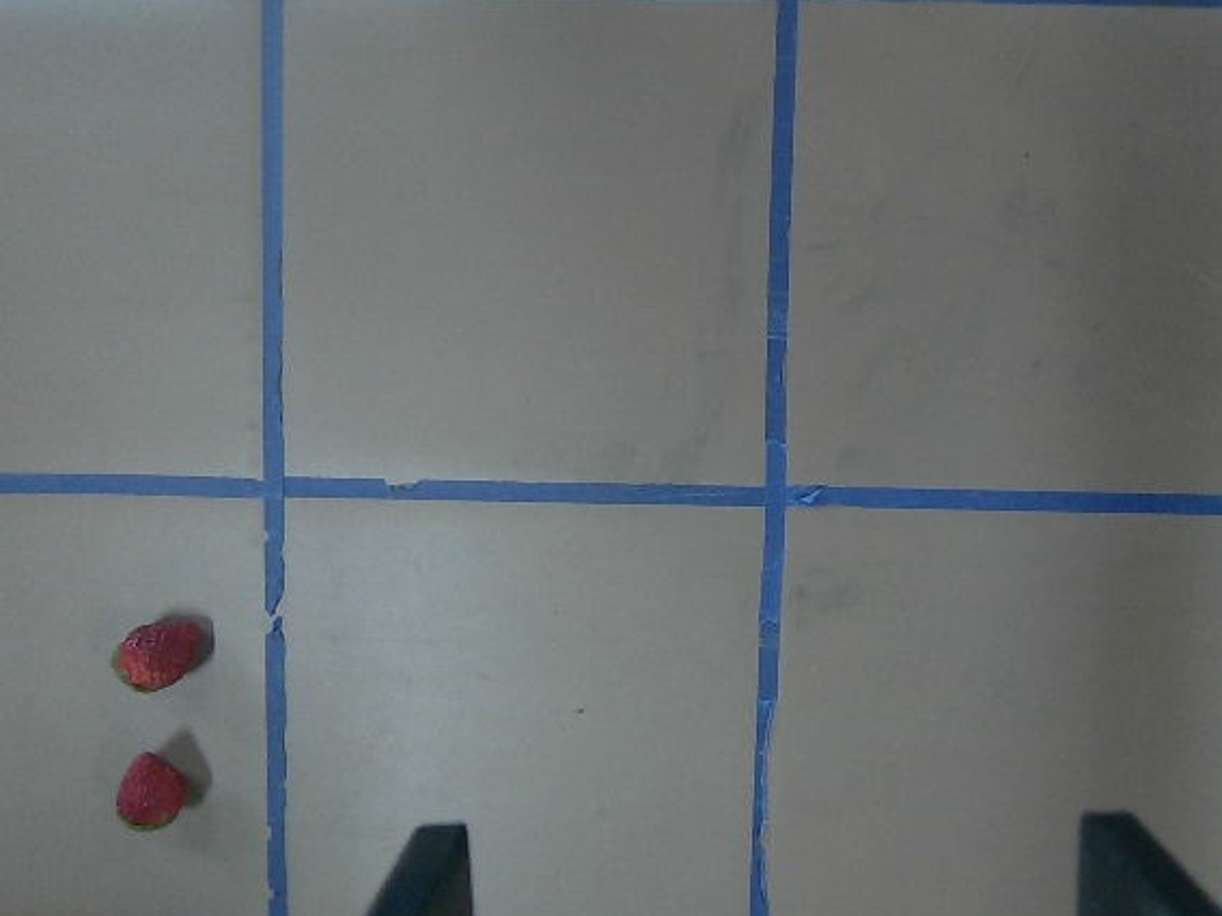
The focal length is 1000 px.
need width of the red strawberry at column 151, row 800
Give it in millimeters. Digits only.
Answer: 30
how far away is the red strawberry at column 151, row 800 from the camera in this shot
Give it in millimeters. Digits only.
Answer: 470
